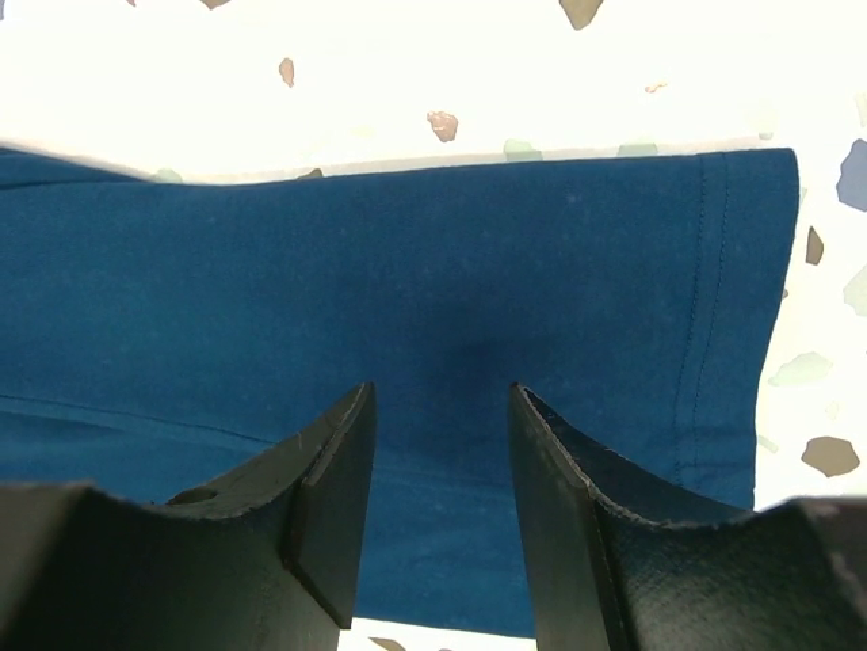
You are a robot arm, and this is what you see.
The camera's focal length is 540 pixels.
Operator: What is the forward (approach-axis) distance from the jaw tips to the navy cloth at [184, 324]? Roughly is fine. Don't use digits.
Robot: Four centimetres
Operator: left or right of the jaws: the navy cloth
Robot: Left
